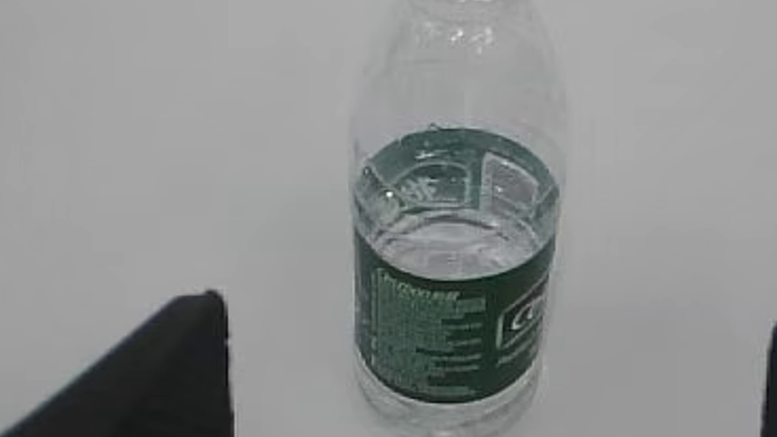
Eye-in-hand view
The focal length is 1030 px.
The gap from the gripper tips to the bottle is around 13.6 cm.
